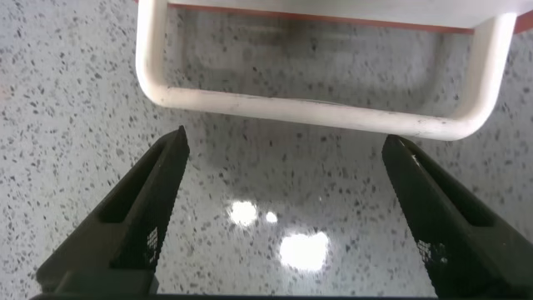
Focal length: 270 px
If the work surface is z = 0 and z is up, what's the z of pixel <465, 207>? 7 cm
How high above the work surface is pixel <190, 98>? 4 cm
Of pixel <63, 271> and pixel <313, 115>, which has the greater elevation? pixel <63, 271>
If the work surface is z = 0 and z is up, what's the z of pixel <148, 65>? 4 cm
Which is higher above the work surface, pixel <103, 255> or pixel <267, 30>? pixel <103, 255>
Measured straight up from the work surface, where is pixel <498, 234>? 8 cm
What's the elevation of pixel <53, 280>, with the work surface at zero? 10 cm
